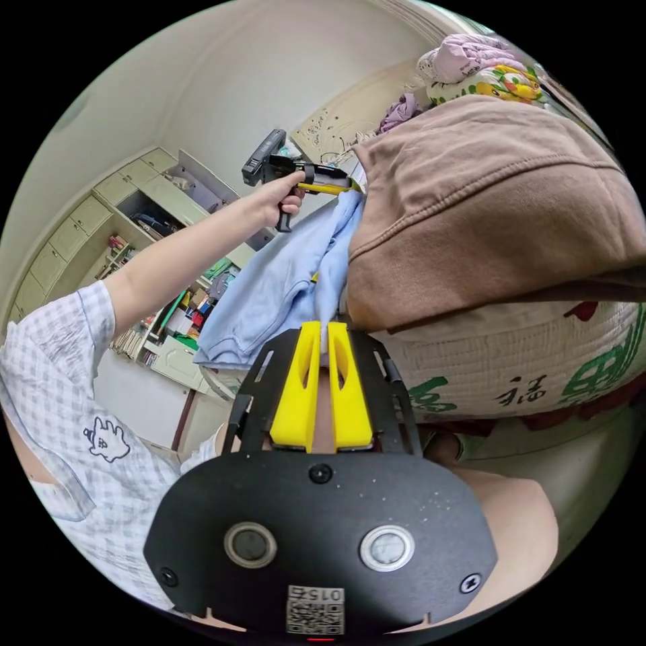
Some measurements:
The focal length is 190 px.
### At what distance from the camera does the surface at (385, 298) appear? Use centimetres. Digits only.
18

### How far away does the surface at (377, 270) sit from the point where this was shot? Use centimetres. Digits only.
18

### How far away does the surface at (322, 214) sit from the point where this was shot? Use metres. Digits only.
0.45

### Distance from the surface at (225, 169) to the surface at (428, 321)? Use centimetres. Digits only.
463

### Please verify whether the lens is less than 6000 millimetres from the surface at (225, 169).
yes

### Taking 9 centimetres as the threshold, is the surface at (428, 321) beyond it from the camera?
yes

